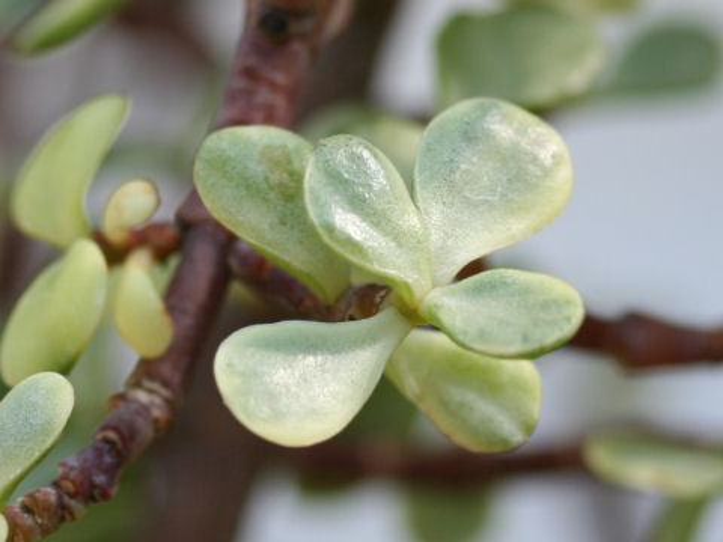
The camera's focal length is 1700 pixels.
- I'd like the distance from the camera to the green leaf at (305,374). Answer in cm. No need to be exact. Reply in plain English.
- Measured from the camera, the green leaf at (305,374) is 13 centimeters away.
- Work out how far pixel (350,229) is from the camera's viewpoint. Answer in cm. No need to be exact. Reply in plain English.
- The camera sees pixel (350,229) at a depth of 13 centimeters.
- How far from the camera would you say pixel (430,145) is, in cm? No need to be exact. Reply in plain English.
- In camera coordinates, pixel (430,145) has a depth of 14 centimeters.
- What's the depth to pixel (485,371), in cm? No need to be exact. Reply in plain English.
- The estimated depth of pixel (485,371) from the camera is 14 centimeters.
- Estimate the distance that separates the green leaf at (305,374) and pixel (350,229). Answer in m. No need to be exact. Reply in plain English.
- The segment joining the green leaf at (305,374) and pixel (350,229) has a length of 0.01 meters.
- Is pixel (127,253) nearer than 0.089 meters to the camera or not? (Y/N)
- N
